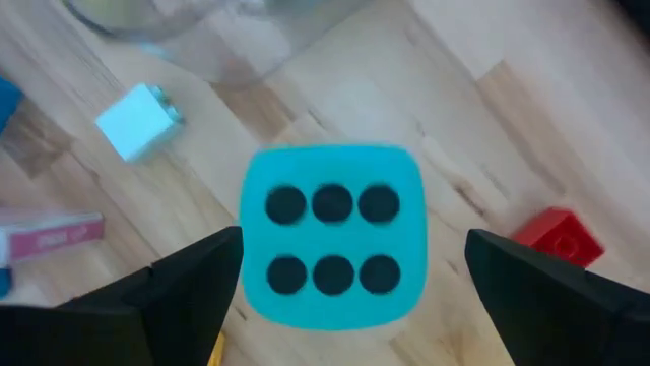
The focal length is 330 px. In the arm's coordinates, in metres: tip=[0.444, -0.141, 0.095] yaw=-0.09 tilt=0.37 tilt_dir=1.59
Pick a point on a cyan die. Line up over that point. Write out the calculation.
Cyan die: pixel (333, 236)
Going straight down, the gripper lands at: (354, 231)
Offset right in the image ~ -0.009 m
Offset up in the image ~ -0.002 m
Image right, in the arm's axes = (cos(yaw), sin(yaw)) = (cos(-0.09), sin(-0.09)) = (0.996, -0.090)
Image up, in the arm's axes = (-sin(yaw), cos(yaw)) = (0.090, 0.996)
Move = offset right * image right + offset up * image up = -0.009 * (0.996, -0.090) + (-0.002) * (0.090, 0.996) = (-0.009, -0.001) m
Target = tip + move = (0.444, -0.141) + (-0.009, -0.001) = (0.435, -0.142) m
Distance to move = sqrt((-0.009)**2 + (-0.001)**2) = 0.009 m
Lined up already (within 0.02 m)? 0.009 < 0.02, so yes
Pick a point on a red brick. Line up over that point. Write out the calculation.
Red brick: pixel (556, 236)
Going straight down, the gripper lands at: (354, 231)
Offset right in the image ~ 0.119 m
Offset up in the image ~ -0.009 m
Image right, in the arm's axes = (cos(yaw), sin(yaw)) = (cos(-0.09), sin(-0.09)) = (0.996, -0.090)
Image up, in the arm's axes = (-sin(yaw), cos(yaw)) = (0.090, 0.996)
Move = offset right * image right + offset up * image up = 0.119 * (0.996, -0.090) + (-0.009) * (0.090, 0.996) = (0.118, -0.020) m
Target = tip + move = (0.444, -0.141) + (0.118, -0.020) = (0.562, -0.161) m
Distance to move = sqrt(0.118**2 + (-0.020)**2) = 0.120 m
Lined up already (within 0.02 m)? 0.120 >= 0.02, so no
